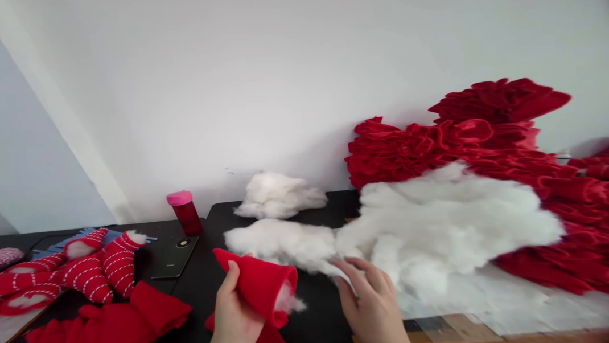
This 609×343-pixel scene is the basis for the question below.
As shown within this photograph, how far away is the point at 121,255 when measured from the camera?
0.341m

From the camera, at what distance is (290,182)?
607 mm

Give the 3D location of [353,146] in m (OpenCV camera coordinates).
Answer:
(0.170, -0.125, 0.753)

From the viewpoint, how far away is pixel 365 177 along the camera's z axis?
71.0 centimetres

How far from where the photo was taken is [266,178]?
56.7cm

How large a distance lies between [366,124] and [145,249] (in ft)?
3.018

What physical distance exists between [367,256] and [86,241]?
741mm

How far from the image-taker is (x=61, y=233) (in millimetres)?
451

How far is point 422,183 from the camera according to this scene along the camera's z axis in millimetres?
499

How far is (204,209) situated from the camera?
0.712m

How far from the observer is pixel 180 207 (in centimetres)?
48.5

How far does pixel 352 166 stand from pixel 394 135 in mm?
186

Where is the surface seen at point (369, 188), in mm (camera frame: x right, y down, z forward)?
(166, 64, 564)

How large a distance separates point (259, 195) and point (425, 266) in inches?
16.47

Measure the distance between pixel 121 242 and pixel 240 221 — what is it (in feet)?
1.174

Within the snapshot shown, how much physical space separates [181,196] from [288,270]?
41.1 centimetres

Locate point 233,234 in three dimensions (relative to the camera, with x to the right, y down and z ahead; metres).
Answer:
(-0.191, 0.230, 0.455)

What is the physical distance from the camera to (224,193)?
736mm
